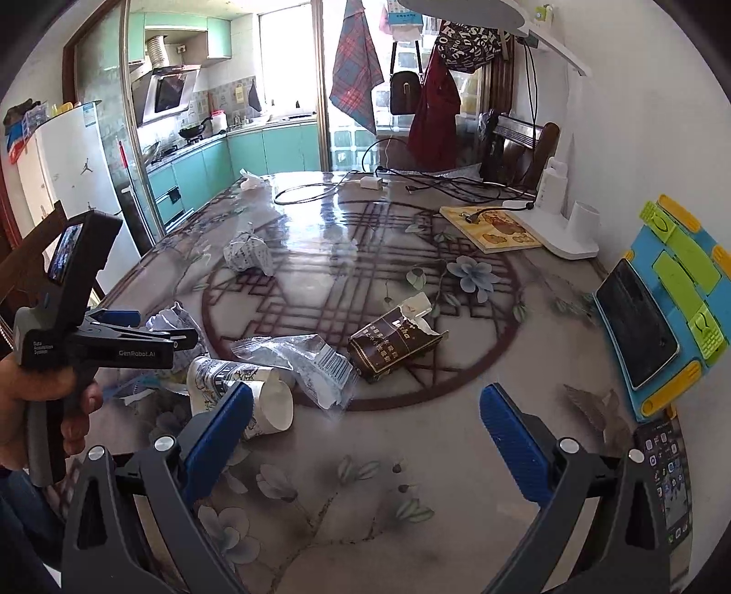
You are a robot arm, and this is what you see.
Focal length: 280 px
The brown cigarette pack — real length?
Options: 7.6 cm | 4.6 cm
7.6 cm
Tell me how far into the scene the book sits, measured from the camera.
Options: 62.1 cm | 42.4 cm
42.4 cm
What is the true 3D distance from the book at column 496, row 234 to the brown cigarette pack at column 399, row 337?
Options: 138.2 cm | 294.8 cm | 30.4 cm | 64.8 cm
30.4 cm
Depth reading at the brown cigarette pack?
Options: 41.5 cm | 23.9 cm
23.9 cm
